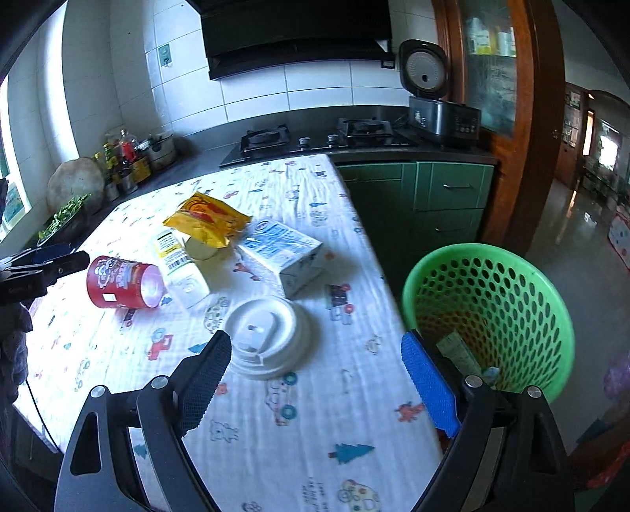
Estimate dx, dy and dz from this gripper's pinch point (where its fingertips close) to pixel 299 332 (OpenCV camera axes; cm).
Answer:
(-1.5, 2.1, 8.5)

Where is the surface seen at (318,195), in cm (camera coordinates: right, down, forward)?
(0.8, -13.9, 44.7)

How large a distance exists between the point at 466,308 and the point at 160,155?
51.07 inches

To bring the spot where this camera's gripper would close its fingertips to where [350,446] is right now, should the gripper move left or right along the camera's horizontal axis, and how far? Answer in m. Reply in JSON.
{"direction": "right", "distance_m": 0.026}

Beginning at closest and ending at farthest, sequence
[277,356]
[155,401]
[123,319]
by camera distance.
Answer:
[155,401] → [277,356] → [123,319]

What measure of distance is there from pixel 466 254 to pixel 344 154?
1.817ft

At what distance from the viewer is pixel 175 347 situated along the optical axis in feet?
0.727

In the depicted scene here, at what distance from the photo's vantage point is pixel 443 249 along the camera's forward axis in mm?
316

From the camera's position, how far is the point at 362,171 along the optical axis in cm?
76.1

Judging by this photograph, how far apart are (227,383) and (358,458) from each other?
129 millimetres

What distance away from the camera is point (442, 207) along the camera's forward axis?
34.06 inches

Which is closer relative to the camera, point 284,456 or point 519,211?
point 284,456

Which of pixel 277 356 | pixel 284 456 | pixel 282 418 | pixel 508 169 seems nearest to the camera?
pixel 284 456

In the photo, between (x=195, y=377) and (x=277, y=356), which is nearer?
(x=195, y=377)

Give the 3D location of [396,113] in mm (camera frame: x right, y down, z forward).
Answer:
(436, -822, 1044)

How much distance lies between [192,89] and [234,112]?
27.7 cm

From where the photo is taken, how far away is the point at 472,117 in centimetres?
64.6

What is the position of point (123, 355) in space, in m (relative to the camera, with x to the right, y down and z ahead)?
(-0.230, 0.105, 0.212)

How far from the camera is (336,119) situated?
1.066 m

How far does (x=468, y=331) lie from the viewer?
40.1cm

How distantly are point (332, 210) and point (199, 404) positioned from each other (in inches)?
14.31

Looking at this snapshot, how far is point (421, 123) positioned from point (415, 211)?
1.227 feet

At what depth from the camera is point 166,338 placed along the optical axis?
0.756ft

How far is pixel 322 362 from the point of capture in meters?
0.201

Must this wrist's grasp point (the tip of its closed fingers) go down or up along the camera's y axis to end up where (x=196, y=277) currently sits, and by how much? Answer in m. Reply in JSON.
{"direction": "up", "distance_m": 0.026}

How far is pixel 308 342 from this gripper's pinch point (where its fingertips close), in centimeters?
9.4

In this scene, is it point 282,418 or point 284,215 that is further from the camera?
point 284,215
